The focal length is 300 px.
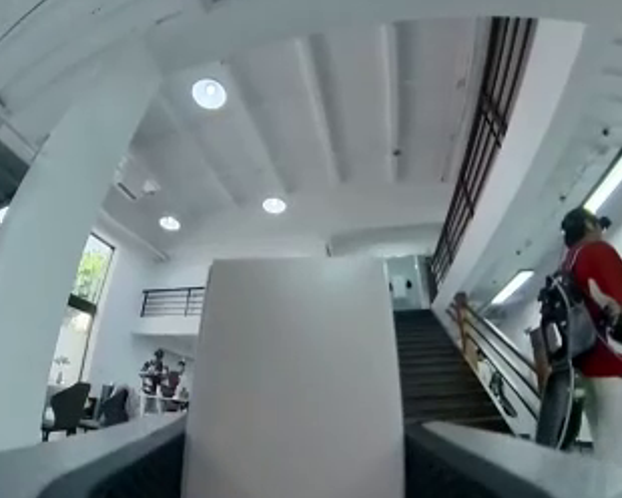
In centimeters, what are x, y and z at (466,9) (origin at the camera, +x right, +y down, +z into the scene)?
(74.8, -115.6, 117.2)

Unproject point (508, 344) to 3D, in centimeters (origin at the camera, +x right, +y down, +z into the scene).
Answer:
(200.0, 93.3, 267.7)

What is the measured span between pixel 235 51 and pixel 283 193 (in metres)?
7.096

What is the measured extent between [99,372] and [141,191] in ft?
14.902

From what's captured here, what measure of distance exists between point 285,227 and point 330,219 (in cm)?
121.8

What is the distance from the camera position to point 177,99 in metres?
5.539

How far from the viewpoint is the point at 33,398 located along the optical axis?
65.2cm

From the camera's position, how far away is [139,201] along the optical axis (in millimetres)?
7566

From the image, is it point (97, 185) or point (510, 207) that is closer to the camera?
point (97, 185)

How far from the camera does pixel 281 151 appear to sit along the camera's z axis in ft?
23.508

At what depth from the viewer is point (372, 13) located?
125.3cm

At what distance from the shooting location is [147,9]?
1361 mm

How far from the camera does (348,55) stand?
514.9 centimetres

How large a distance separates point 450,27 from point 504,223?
3985mm

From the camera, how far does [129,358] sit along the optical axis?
23.077 ft

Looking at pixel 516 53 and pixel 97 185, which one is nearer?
pixel 97 185

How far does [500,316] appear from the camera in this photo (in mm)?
5175

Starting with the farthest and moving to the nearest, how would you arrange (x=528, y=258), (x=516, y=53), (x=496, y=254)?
(x=528, y=258)
(x=496, y=254)
(x=516, y=53)

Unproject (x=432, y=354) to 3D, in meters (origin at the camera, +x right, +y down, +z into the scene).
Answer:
(1.797, 1.530, 4.148)

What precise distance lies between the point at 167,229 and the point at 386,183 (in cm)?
659.5

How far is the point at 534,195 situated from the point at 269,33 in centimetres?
245.0

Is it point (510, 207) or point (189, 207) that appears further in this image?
point (189, 207)

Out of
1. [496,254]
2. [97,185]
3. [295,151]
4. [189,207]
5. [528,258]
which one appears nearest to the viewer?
[97,185]
